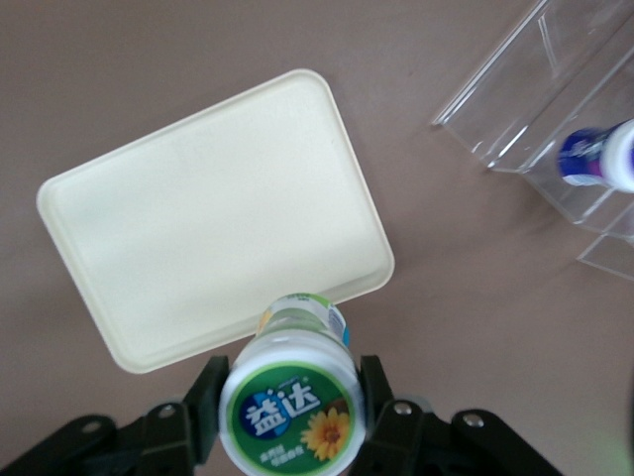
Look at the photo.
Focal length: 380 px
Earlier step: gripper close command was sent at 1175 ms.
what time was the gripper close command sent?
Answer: 1175 ms
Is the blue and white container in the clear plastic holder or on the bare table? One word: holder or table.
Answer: Holder
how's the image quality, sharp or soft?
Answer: It's a bit soft and blurry overall.
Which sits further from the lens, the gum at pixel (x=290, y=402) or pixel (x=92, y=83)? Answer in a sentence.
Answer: Of pixel (x=92, y=83) and the gum at pixel (x=290, y=402), the more distant from the viewpoint is pixel (x=92, y=83).
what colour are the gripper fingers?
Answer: Black
